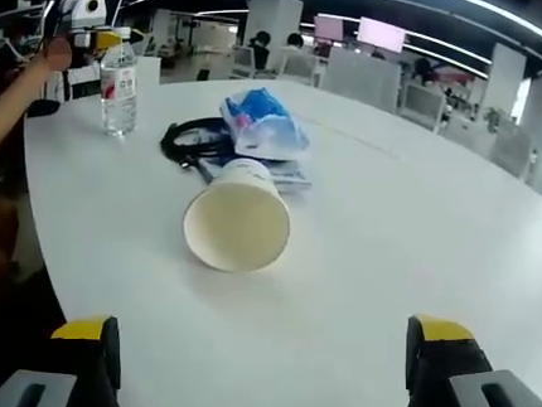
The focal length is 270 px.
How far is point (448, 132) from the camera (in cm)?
222.1
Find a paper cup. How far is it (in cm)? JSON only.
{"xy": [237, 222], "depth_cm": 18.0}
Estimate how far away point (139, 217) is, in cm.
24.2
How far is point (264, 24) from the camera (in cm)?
440.5
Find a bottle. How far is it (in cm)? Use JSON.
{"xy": [120, 106], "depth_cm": 36.8}
